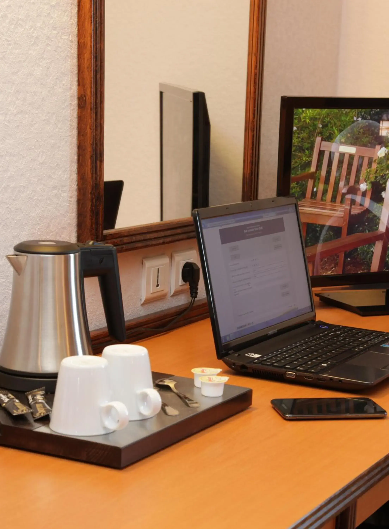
Query: need width of the white ceramic cup seen at (85, 399)
Result: 0.07 m
Query: Would you say the black laptop lid seen at (253, 270) or the white ceramic cup seen at (85, 399) is farther from the camera?
Result: the black laptop lid
